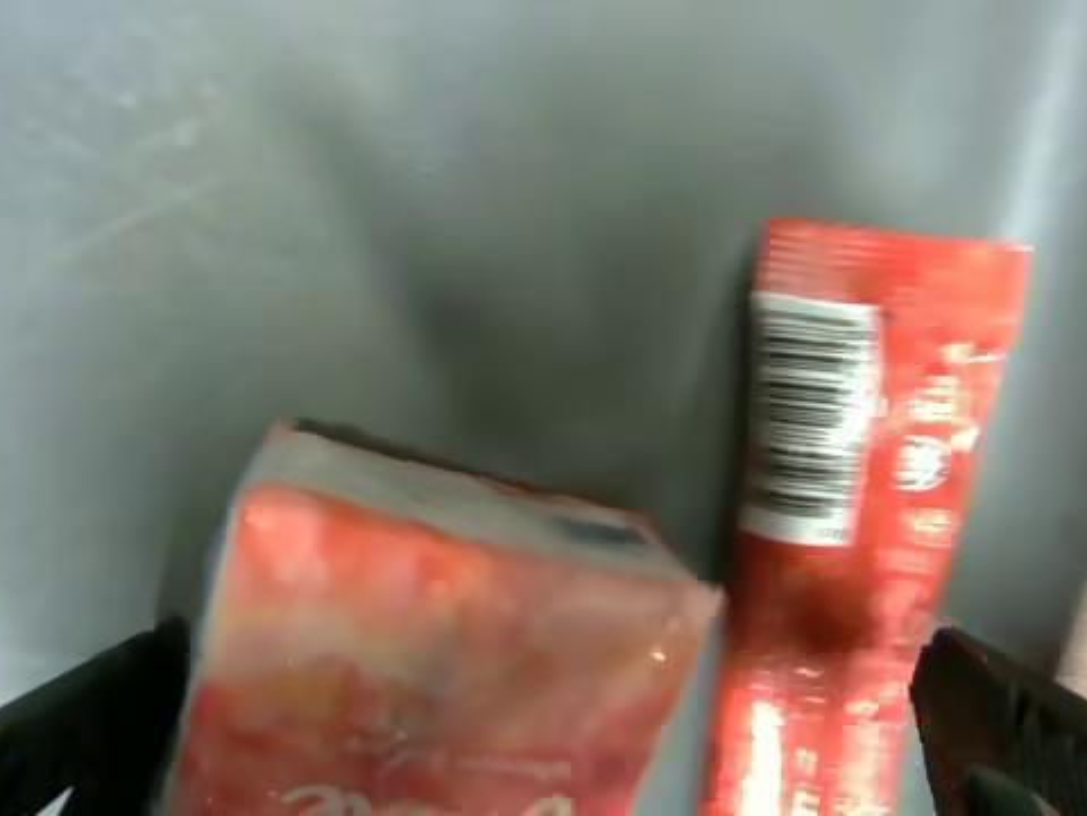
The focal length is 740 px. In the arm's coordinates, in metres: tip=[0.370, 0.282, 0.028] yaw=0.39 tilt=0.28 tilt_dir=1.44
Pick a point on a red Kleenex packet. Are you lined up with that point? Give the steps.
Red Kleenex packet: at (454, 626)
Going straight down, the gripper lands at: (546, 670)
Error right in the image: about -0.012 m
Error up in the image: about 0.017 m
Image right, in the arm's axes = (cos(yaw), sin(yaw)) = (cos(0.39), sin(0.39)) = (0.925, 0.380)
Image up, in the arm's axes = (-sin(yaw), cos(yaw)) = (-0.380, 0.925)
Move = error right * image right + error up * image up = -0.012 * (0.925, 0.380) + 0.017 * (-0.380, 0.925) = (-0.018, 0.011) m
Goal = tip + move = (0.370, 0.282) + (-0.018, 0.011) = (0.352, 0.293) m
Length of the move = sqrt((-0.018)^2 + 0.011^2) = 0.021 m
Lined up (within 0.02 m)? 0.021 >= 0.02, so no
